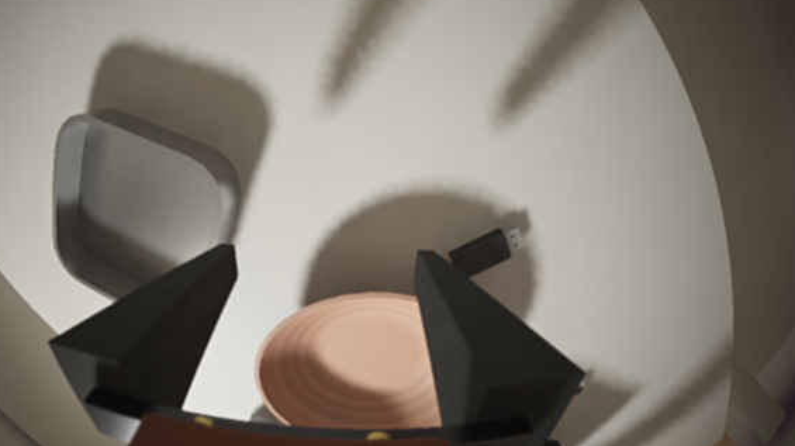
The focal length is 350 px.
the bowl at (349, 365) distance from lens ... 221 mm
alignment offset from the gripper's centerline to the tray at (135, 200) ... left: 119 mm, up: 15 mm
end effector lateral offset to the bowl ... right: 9 mm
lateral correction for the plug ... right
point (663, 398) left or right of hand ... right
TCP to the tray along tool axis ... 45 mm
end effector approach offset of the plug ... 35 mm
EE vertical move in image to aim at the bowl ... down
